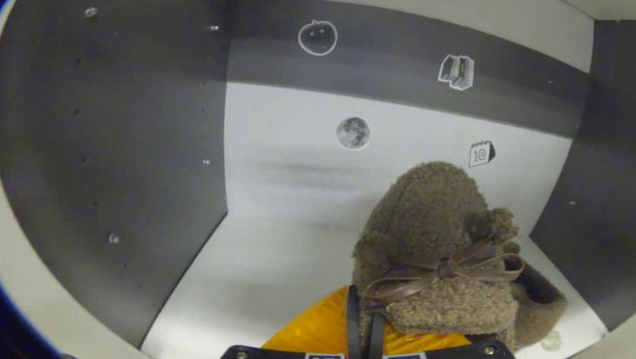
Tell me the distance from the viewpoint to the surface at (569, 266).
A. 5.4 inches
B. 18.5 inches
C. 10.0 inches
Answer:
C.
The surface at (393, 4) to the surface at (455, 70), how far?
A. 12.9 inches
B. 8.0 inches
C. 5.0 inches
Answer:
C.
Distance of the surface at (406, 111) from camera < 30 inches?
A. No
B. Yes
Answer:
B.
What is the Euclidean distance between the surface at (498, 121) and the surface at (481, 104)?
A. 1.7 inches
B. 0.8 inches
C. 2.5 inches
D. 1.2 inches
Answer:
A.
